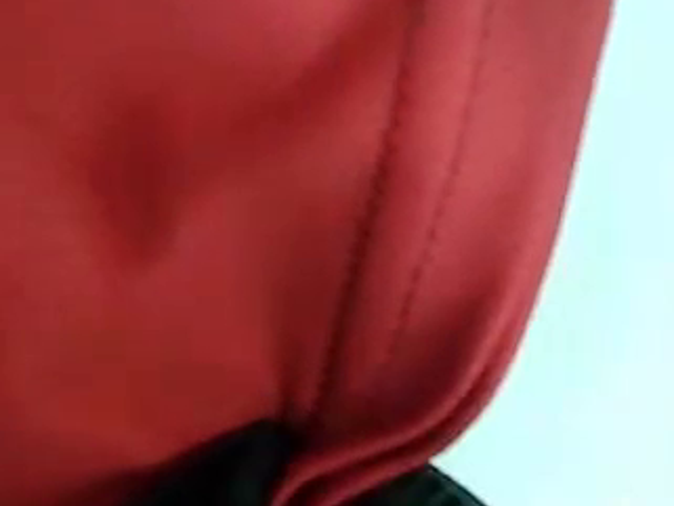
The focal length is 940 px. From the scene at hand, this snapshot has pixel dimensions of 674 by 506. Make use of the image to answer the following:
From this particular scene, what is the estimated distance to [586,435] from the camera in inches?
4.74

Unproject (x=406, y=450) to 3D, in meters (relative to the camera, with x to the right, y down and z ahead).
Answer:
(0.009, 0.025, 0.118)

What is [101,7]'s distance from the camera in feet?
0.34

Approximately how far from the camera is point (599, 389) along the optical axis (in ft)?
0.39

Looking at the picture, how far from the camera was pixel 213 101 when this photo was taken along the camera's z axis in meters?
0.11

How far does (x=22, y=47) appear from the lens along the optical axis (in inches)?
4.09

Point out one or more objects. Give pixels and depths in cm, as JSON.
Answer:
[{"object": "red shirt", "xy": [74, 139], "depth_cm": 10.8}]

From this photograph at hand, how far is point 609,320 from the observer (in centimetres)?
11.6

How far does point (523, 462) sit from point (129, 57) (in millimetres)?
69

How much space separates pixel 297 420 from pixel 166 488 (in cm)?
1.9

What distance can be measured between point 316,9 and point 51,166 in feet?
0.11

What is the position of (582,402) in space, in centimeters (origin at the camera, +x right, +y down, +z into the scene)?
(3.1, 1.9, 11.9)

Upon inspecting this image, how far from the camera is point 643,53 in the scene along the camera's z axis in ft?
0.35

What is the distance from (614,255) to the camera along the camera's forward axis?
0.11m

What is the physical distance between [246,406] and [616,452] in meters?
0.05
